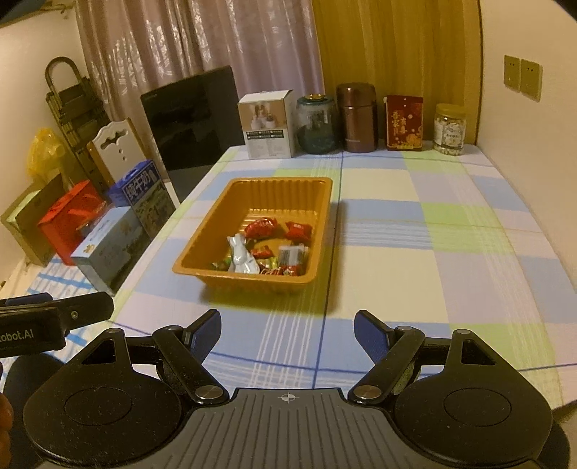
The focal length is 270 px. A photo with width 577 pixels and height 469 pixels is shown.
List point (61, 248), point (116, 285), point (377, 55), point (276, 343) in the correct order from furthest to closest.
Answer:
point (61, 248) > point (116, 285) > point (377, 55) > point (276, 343)

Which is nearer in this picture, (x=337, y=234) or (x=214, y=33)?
(x=337, y=234)

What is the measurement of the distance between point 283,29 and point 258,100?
1.021 meters

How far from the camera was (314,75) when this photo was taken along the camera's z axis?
1.392 metres

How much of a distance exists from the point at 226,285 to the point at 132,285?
0.221 m

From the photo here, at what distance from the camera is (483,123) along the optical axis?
623 millimetres

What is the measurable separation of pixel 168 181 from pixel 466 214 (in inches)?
48.14

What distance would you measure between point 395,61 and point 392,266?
24.57 inches

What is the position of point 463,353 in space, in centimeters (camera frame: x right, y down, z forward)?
(5.9, 3.5, 7.2)

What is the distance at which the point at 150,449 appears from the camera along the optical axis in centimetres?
3.5

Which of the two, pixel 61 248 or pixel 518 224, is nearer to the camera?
pixel 518 224

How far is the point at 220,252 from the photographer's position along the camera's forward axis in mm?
478

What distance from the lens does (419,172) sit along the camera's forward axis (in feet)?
1.993

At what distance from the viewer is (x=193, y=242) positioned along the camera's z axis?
42.2 cm

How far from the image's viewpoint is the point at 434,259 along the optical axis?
0.401 metres

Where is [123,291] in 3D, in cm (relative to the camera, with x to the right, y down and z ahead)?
(-32.0, 8.2, 45.3)

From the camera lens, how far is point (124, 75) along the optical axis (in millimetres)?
1460

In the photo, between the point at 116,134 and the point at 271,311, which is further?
the point at 116,134

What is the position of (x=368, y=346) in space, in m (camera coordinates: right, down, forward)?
(0.035, 0.042, 0.107)

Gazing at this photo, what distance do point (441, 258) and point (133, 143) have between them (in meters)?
1.684

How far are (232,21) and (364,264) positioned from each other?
5.461 feet

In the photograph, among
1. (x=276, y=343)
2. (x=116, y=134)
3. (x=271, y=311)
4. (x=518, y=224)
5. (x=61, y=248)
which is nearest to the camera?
(x=276, y=343)

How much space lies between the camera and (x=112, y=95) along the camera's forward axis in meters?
1.602
